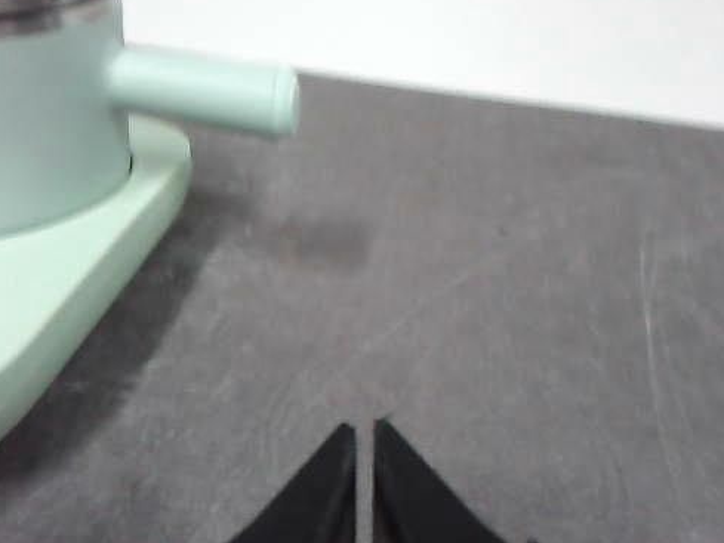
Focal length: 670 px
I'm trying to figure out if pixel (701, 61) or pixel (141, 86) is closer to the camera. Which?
pixel (141, 86)

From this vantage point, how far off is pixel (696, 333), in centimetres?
approx. 37.6 cm

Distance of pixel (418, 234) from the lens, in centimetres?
approx. 43.9 cm

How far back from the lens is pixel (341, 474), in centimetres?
approx. 9.9 cm

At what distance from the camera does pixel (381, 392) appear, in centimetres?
approx. 30.9 cm

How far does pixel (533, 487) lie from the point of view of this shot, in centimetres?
approx. 27.1 cm

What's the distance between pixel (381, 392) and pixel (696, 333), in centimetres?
approx. 19.2 cm

